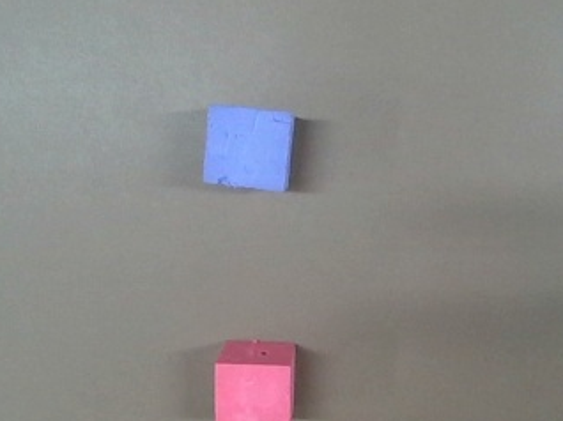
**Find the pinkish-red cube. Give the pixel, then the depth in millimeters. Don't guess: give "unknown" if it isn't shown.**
(255, 386), 537 millimetres

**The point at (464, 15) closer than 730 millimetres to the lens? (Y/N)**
Y

